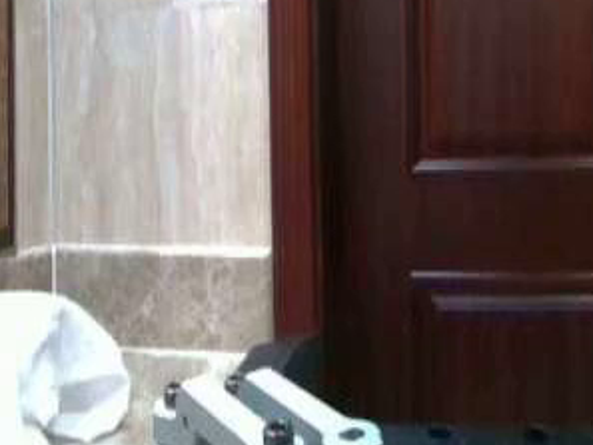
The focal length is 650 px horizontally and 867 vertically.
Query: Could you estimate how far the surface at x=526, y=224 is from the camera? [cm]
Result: The camera is 97.5 cm from the surface at x=526, y=224.
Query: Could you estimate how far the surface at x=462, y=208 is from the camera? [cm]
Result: The camera is 100.7 cm from the surface at x=462, y=208.
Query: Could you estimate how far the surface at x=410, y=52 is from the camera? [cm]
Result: The camera is 101.8 cm from the surface at x=410, y=52.
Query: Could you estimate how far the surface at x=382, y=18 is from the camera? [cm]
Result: The camera is 102.9 cm from the surface at x=382, y=18.
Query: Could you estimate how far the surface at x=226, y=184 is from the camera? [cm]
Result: The camera is 103.4 cm from the surface at x=226, y=184.
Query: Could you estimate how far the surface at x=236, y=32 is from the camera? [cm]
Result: The camera is 101.8 cm from the surface at x=236, y=32.
